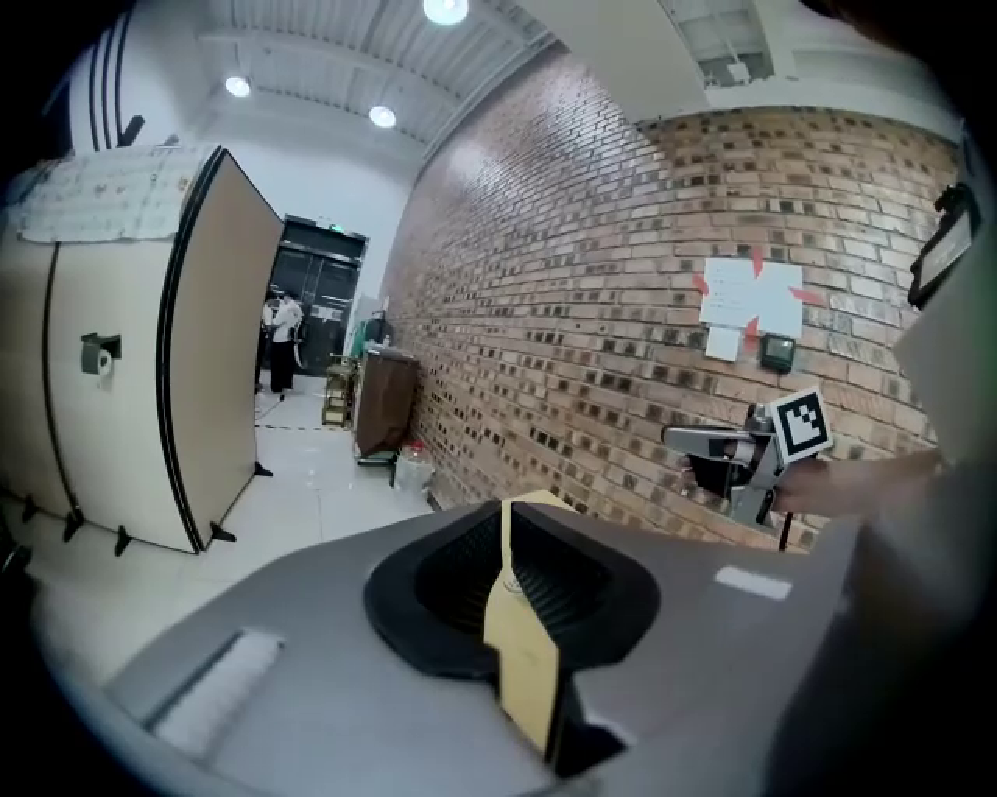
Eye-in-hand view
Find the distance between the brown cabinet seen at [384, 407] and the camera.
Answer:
177.2 centimetres.
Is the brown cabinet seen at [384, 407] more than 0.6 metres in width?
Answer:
No.
